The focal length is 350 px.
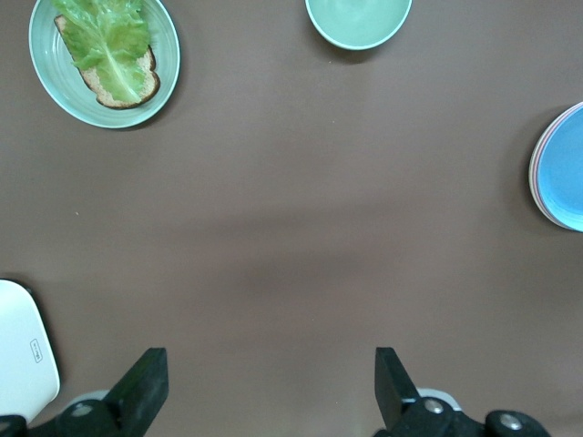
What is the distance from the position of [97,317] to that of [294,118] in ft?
1.502

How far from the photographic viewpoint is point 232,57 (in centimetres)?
49.7

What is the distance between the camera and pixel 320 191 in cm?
54.1

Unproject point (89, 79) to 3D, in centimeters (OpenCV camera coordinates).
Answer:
(-28.2, -19.7, 48.2)

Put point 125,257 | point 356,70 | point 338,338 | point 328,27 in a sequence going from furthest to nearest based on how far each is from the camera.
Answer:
point 338,338, point 125,257, point 356,70, point 328,27

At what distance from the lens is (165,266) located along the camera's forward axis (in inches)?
22.31

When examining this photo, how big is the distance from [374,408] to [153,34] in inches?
27.63

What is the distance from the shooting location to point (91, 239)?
556mm

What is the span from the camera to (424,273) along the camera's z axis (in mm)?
574

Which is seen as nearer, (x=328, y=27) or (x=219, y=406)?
(x=328, y=27)

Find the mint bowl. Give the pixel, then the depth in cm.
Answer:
(357, 20), 47.6 cm

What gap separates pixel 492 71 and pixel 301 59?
0.908 feet

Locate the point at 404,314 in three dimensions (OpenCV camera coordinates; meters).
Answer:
(0.184, 0.155, 0.591)

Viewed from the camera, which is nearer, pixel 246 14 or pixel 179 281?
pixel 246 14

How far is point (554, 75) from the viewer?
1.663 feet

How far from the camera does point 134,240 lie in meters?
0.557

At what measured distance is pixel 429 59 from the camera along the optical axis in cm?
50.1

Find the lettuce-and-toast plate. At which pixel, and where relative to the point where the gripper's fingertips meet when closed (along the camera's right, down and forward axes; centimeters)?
(105,56), offset (-24.0, -28.2, 29.9)

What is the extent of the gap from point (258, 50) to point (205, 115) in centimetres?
11.8
